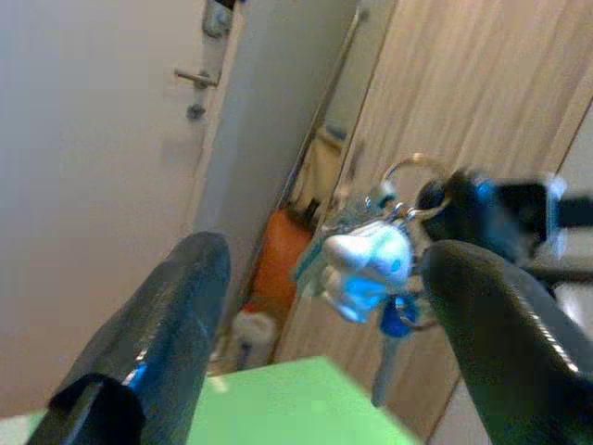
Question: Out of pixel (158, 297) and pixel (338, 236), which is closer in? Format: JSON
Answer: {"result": "pixel (158, 297)"}

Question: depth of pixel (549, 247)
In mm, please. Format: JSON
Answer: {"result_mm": 227}

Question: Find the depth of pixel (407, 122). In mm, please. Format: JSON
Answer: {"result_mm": 943}

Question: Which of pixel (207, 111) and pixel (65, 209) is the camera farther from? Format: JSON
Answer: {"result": "pixel (207, 111)"}

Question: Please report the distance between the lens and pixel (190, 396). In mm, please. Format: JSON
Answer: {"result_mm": 70}

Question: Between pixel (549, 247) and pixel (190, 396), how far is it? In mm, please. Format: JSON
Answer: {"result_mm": 234}

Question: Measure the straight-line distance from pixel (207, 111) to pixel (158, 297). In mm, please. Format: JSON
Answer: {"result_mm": 1038}

